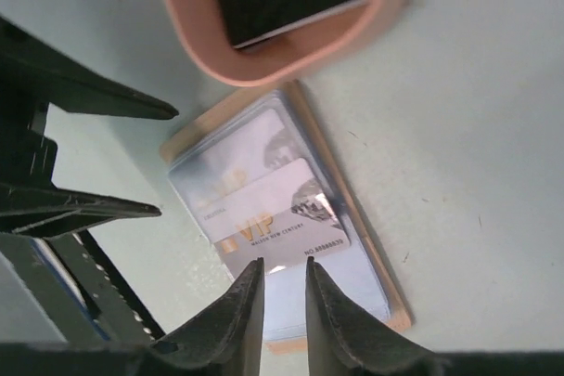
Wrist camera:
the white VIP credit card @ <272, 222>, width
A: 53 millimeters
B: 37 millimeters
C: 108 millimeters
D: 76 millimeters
A
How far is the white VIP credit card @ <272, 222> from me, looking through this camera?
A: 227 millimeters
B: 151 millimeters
A
